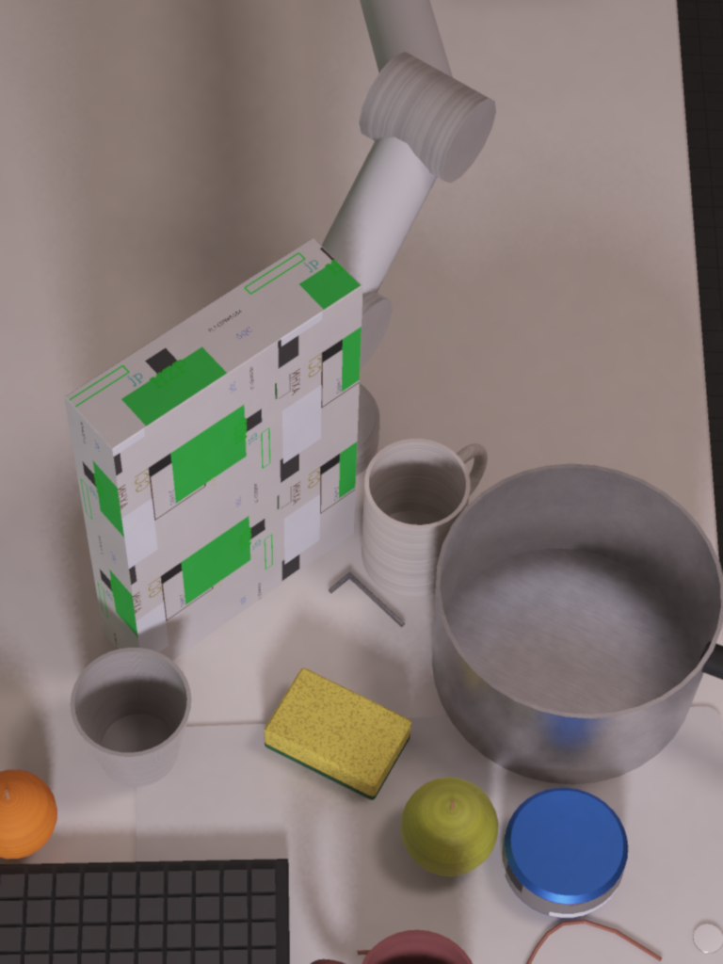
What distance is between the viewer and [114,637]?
162.8 centimetres

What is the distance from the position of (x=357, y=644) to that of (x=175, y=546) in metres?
0.200

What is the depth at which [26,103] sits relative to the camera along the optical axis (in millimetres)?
1911

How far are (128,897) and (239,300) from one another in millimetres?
420

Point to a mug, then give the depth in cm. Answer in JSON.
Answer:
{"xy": [414, 498], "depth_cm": 168.8}

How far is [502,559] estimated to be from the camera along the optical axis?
1680 mm

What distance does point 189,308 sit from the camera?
1.803m

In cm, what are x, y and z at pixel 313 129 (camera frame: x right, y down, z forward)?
(-4.1, -29.9, 190.3)

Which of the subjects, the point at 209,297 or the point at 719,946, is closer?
the point at 719,946

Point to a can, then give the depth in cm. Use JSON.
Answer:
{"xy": [564, 852], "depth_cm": 152.7}

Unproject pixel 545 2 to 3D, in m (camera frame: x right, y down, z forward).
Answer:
(0.163, -0.425, 1.985)

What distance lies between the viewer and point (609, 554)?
1680 mm

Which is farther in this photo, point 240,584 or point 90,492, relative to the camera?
point 240,584

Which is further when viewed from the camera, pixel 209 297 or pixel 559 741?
pixel 209 297

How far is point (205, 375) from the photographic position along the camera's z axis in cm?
139.0

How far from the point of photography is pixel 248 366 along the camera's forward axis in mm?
1401

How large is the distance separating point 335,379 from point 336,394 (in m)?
0.019

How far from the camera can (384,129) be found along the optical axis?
154.6 cm

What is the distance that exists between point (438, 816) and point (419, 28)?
55.2 cm
